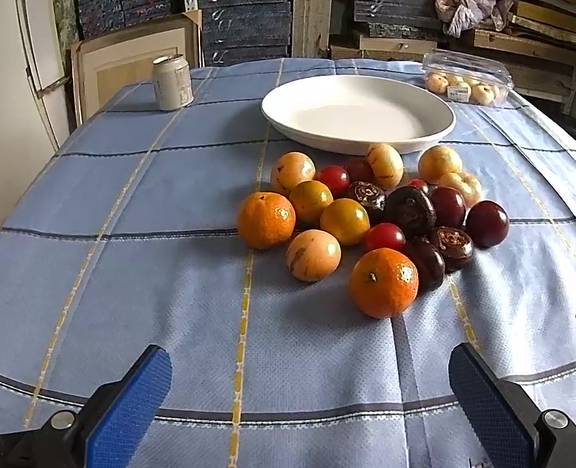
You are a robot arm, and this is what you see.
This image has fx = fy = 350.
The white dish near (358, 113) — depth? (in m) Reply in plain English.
The range from the camera to the white dish near (358, 113) is 0.475m.
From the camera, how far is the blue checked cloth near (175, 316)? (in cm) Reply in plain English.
Looking through the camera, the blue checked cloth near (175, 316) is about 24.0cm away.
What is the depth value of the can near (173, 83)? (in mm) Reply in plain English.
The range from the camera to the can near (173, 83) is 511mm.
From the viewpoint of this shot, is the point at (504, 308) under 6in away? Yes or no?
no
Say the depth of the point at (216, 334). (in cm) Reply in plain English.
From the lens, the point at (216, 334) is about 22.7cm away.
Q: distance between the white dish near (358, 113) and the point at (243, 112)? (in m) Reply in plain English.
The vector from the white dish near (358, 113) to the point at (243, 112) has a length of 0.173m.
